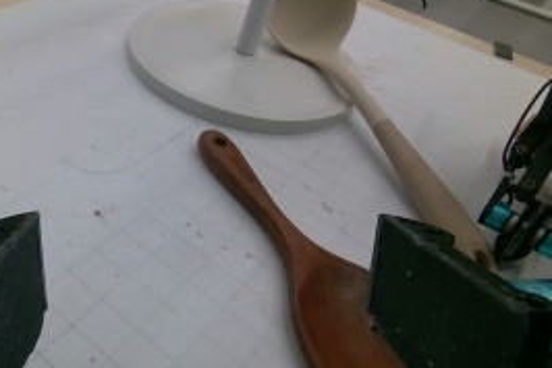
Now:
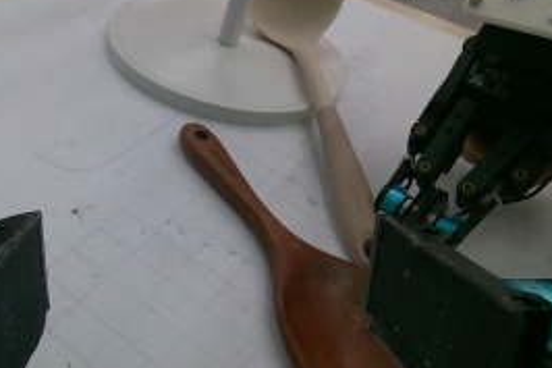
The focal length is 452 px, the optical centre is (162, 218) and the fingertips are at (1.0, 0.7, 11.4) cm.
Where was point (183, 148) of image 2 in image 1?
[202, 154]
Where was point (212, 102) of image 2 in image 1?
[231, 111]
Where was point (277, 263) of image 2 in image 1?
[293, 266]
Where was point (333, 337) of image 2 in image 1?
[347, 340]
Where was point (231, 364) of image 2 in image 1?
[248, 363]
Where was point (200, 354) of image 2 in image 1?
[217, 352]
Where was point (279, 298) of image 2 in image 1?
[294, 300]
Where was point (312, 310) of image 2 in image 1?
[326, 313]
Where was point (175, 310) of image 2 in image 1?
[193, 310]
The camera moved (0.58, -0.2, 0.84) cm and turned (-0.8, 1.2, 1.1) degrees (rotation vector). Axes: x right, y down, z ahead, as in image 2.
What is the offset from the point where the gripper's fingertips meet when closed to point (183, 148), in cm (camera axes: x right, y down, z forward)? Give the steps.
Same point in image 1: (202, 154)
Lens distortion: small
With the camera's turn undone = (202, 154) rotated by (0.8, -1.2, -1.1) degrees = (191, 147)
Disparity in x = 191 − 183 = 8 px, too small to triangulate
Estimated depth ≈ 29.1 cm
Right of the camera = (x − centre x) × depth ÷ focal length = (183 − 162) × 29.1 ÷ 452 = 1.4 cm
Down from the camera = (y − centre y) × depth ÷ focal length = (148 − 218) × 29.1 ÷ 452 = -4.5 cm
From the fingertips = (right, down, depth) − fingertips = (1.4, -4.5, 29.1) − (1.0, 0.7, 11.4) = (0.4, -5.2, 17.7) cm
Is that point where the fingertips would close? no
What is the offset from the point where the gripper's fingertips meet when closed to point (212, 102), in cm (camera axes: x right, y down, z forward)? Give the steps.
Same point in image 1: (231, 111)
Lens distortion: small
With the camera's turn undone = (231, 111) rotated by (0.8, -1.2, -1.1) degrees = (219, 103)
Disparity in x = 219 − 212 = 7 px, too small to triangulate
Estimated depth ≈ 32.1 cm
Right of the camera = (x − centre x) × depth ÷ focal length = (212 − 162) × 32.1 ÷ 452 = 3.6 cm
Down from the camera = (y − centre y) × depth ÷ focal length = (102 − 218) × 32.1 ÷ 452 = -8.2 cm
From the fingertips = (right, down, depth) − fingertips = (3.6, -8.2, 32.1) − (1.0, 0.7, 11.4) = (2.6, -8.9, 20.7) cm
Is that point where the fingertips would close? no
